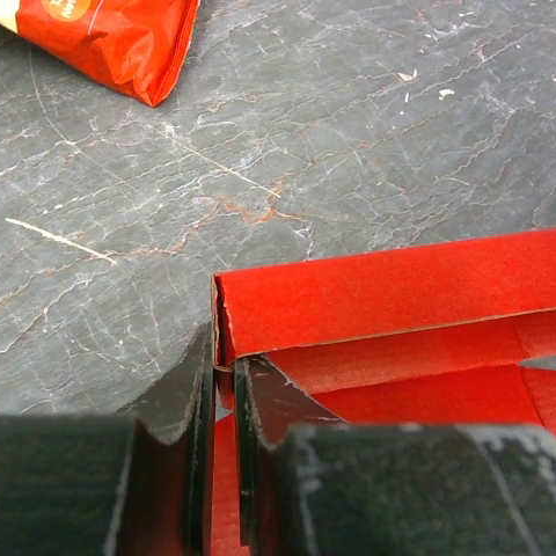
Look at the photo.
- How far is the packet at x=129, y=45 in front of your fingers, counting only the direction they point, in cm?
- 18.8 cm
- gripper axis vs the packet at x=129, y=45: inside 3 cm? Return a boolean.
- false
